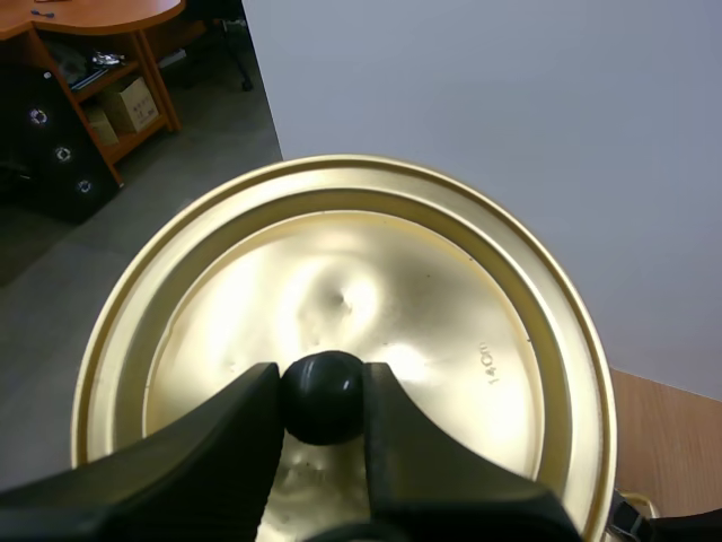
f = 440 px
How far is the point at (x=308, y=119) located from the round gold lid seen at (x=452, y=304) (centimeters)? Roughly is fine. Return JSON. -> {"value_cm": 34}
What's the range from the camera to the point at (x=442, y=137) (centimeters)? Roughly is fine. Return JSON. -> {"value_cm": 39}
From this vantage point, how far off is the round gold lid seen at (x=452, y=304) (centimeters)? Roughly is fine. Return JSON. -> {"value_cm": 15}
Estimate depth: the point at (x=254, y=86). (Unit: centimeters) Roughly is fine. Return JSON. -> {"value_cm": 273}
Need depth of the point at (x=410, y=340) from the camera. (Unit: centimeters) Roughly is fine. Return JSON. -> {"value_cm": 15}
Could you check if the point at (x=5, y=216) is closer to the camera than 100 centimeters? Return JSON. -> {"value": false}
